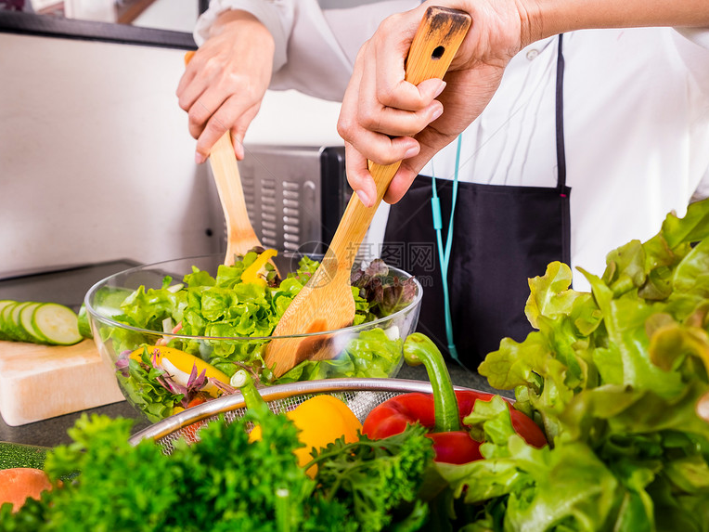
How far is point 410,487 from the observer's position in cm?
27

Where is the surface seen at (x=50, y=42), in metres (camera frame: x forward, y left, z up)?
(1.51, 0.82, 0.60)

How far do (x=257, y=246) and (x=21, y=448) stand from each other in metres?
0.44

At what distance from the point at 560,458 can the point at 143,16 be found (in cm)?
185

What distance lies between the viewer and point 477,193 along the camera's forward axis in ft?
3.18

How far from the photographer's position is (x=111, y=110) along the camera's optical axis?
5.41ft

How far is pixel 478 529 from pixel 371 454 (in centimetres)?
6

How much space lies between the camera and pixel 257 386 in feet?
1.87

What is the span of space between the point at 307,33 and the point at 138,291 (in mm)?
810

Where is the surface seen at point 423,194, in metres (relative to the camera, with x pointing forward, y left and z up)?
(1.04, -0.13, 0.13)

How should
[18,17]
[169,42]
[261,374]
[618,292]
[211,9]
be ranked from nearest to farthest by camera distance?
[618,292], [261,374], [211,9], [18,17], [169,42]

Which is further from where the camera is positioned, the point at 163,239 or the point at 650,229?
the point at 163,239

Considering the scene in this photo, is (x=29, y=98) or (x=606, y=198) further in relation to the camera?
(x=29, y=98)

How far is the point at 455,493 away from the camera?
0.92ft

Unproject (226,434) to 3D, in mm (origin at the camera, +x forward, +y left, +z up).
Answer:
(238, 54, -72)

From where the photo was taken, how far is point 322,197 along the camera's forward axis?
4.26ft

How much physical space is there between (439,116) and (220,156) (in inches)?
16.2

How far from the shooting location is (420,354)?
398mm

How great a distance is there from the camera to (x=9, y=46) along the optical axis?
1.45m

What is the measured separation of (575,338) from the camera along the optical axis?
34 cm

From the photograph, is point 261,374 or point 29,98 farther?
point 29,98

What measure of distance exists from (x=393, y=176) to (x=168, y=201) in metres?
1.36

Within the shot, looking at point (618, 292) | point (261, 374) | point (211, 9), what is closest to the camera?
point (618, 292)
